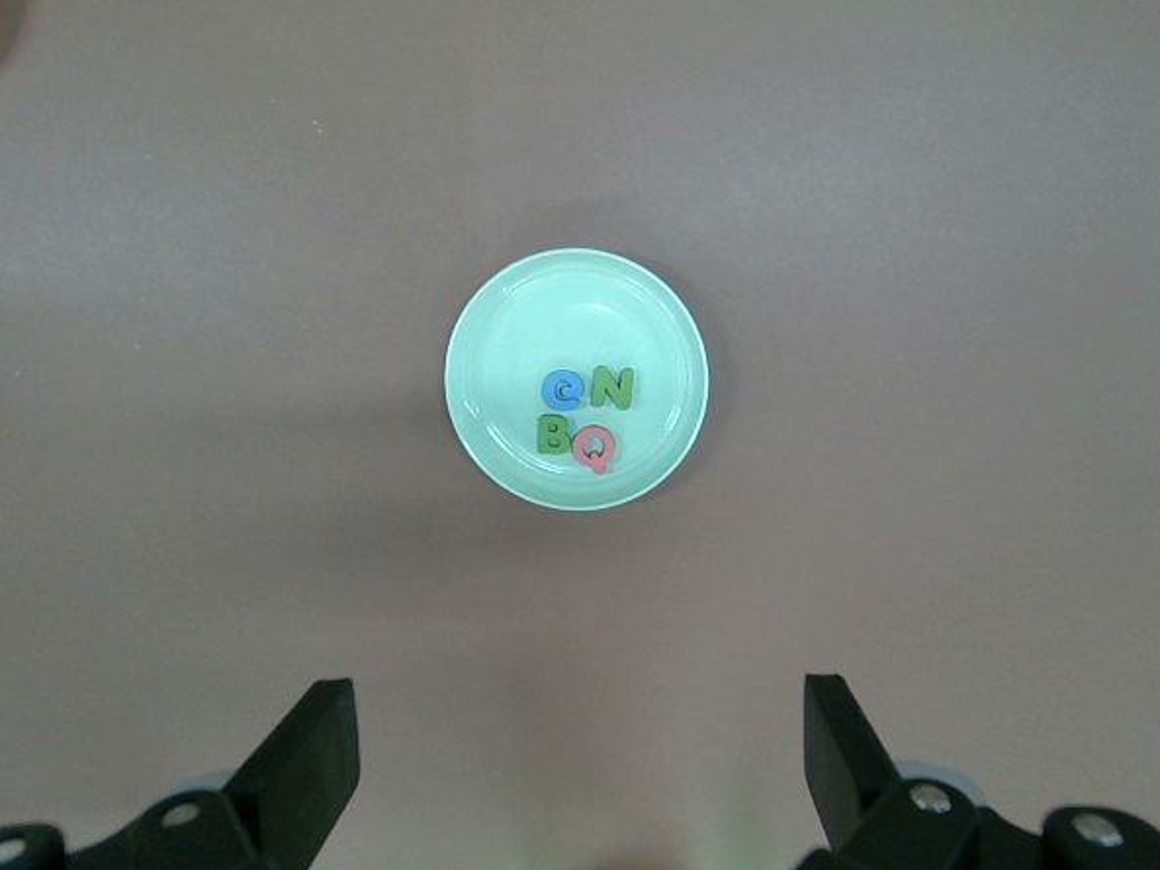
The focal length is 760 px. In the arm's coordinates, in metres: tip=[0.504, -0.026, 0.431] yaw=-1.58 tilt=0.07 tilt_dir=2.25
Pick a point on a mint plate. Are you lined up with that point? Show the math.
Mint plate: at (519, 323)
Where the gripper would land: (642, 400)
Offset right in the image ≈ -0.095 m
Offset up in the image ≈ 0.060 m
Image right, in the arm's axes = (cos(yaw), sin(yaw)) = (cos(-1.58), sin(-1.58)) = (-0.009, -1.000)
Image up, in the arm's axes = (-sin(yaw), cos(yaw)) = (1.000, -0.009)
Move = offset right · image right + offset up · image up = -0.095 · (-0.009, -1.000) + 0.060 · (1.000, -0.009) = (0.061, 0.094) m
New position = tip + move = (0.504, -0.026) + (0.061, 0.094) = (0.565, 0.068) m
Distance to move = √(0.061² + 0.094²) = 0.112 m
Lined up (within 0.02 m)? 0.112 ≥ 0.02, so no
